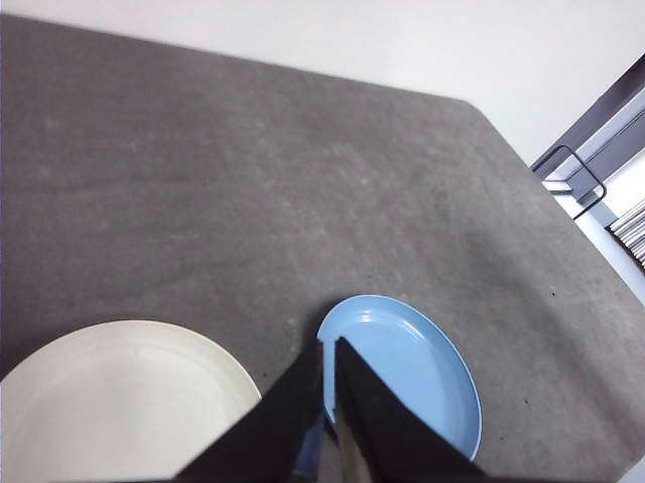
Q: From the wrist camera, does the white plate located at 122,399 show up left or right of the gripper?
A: left
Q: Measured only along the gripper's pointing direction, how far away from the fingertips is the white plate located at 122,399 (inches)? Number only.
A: 7.3
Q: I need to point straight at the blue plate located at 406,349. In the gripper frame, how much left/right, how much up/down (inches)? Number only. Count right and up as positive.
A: (3.4, -9.0)
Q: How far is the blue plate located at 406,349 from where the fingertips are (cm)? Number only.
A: 42.1
